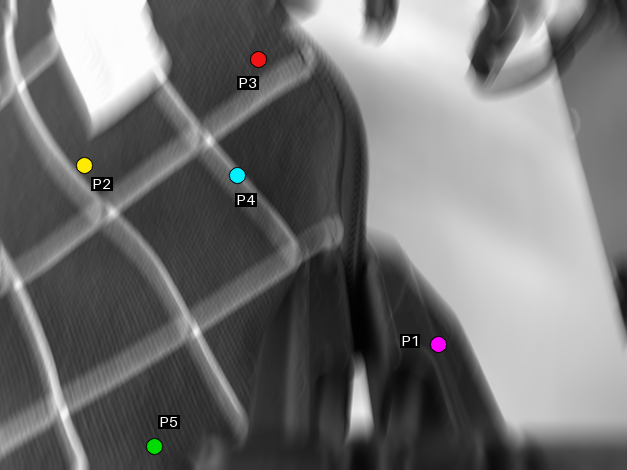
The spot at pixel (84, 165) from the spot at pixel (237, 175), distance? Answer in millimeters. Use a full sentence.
Measured in 3D, the distance from the spot at pixel (84, 165) to the spot at pixel (237, 175) is 49 mm.
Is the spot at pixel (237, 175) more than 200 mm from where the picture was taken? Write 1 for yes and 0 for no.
0
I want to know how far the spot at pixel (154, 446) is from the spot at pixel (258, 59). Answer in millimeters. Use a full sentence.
The direct distance between the spot at pixel (154, 446) and the spot at pixel (258, 59) works out to 102 mm.
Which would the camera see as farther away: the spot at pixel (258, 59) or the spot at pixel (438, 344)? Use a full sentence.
Between the spot at pixel (258, 59) and the spot at pixel (438, 344), the greater distance from the camera belongs to the spot at pixel (258, 59).
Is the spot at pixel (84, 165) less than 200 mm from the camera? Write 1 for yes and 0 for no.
1
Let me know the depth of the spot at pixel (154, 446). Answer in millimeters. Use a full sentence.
The depth of the spot at pixel (154, 446) is 91 mm.
